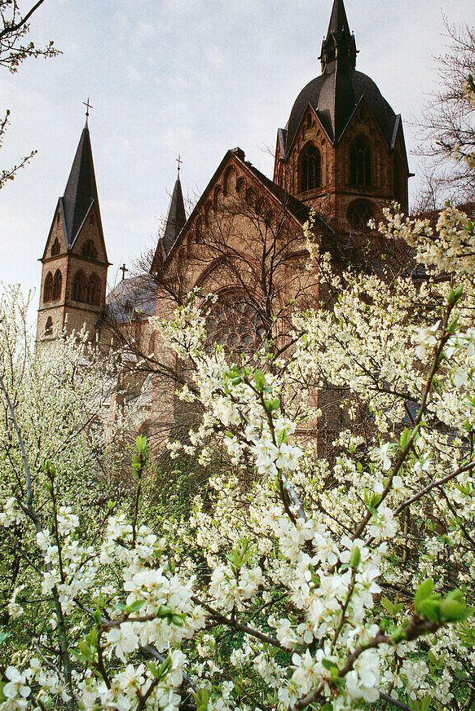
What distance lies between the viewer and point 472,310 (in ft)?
15.0

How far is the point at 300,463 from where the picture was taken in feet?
13.8

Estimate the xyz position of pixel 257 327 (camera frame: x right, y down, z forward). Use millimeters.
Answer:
(645, -902, 13970)

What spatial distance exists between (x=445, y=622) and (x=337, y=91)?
21.6m

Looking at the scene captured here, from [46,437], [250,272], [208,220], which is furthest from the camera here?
[208,220]

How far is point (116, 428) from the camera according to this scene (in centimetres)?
1405

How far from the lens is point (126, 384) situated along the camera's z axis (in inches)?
754

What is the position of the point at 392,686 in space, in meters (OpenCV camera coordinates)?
(0.73, 1.57, 2.07)

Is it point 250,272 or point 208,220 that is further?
point 208,220

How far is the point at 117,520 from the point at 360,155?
19.2 m

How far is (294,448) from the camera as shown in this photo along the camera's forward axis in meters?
1.70

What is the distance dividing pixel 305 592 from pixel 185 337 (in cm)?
298

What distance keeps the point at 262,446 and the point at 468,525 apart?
6.55 feet

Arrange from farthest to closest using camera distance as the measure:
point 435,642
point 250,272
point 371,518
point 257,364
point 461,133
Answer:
point 250,272, point 257,364, point 461,133, point 435,642, point 371,518

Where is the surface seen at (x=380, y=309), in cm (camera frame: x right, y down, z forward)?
(177, -58, 544)

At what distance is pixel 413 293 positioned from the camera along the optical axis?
7.93 m

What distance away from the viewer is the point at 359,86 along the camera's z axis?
19.2 meters

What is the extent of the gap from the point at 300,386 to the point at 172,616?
492cm

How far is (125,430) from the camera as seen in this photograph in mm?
15172

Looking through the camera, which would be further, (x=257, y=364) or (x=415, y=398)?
(x=257, y=364)

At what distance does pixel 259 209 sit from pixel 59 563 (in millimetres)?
12718

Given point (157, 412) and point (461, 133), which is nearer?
point (461, 133)

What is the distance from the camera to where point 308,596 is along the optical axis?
121cm
